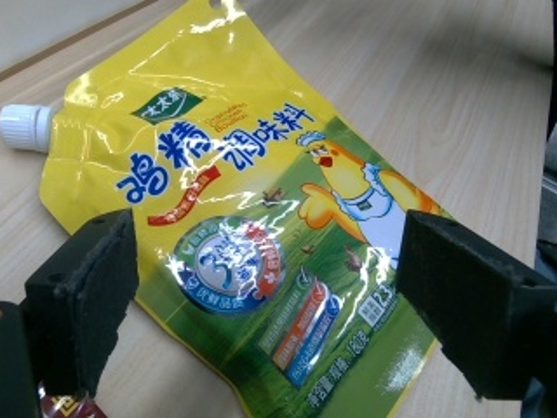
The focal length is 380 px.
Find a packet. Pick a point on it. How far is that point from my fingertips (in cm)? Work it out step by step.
Where the fingertips would meet: at (267, 234), depth ~ 11.4 cm
Packet: at (201, 140), depth ~ 17.5 cm
Ahead = object depth - fingertip depth = 17.5 - 11.4 = 6.1 cm
Right of the fingertips ~ -2.5 cm
Down from the fingertips ~ -3.9 cm
Total distance = sqrt(ahead**2 + right**2 + down**2) = sqrt(6.1**2 + (-2.5)**2 + (-3.9)**2) = 7.7 cm
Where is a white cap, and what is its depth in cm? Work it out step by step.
Position in the image: (26, 119)
Opposite edges: (1, 123), (49, 130)
Apparent size = sqrt((49 - 1)**2 + (130 - 123)**2) = 49 px
Actual size ~ 2.0 cm
Distance from the camera = focal length * actual size / apparent size = 380 * 2.0 / 49 = 15.5 cm
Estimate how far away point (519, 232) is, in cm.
20.9
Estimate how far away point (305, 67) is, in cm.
25.3
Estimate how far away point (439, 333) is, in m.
0.09
